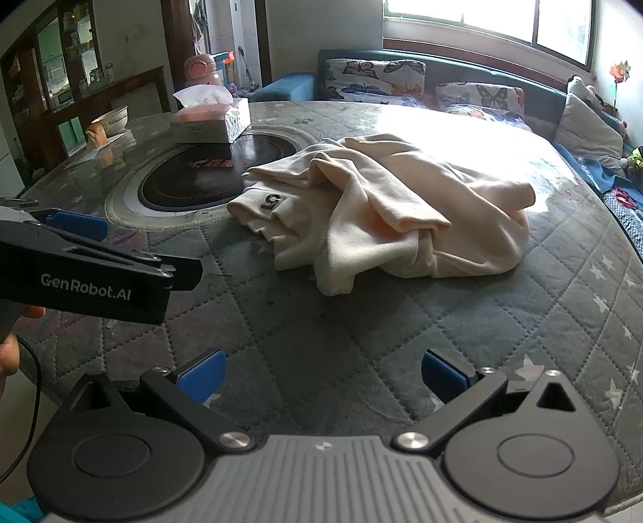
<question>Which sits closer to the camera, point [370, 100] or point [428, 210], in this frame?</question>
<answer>point [428, 210]</answer>
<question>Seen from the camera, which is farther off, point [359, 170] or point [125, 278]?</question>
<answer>point [359, 170]</answer>
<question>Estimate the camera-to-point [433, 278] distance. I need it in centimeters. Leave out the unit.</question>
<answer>21.5</answer>
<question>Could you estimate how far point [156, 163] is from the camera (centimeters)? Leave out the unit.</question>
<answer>42.0</answer>
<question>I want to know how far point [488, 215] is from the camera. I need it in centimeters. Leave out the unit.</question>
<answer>22.5</answer>
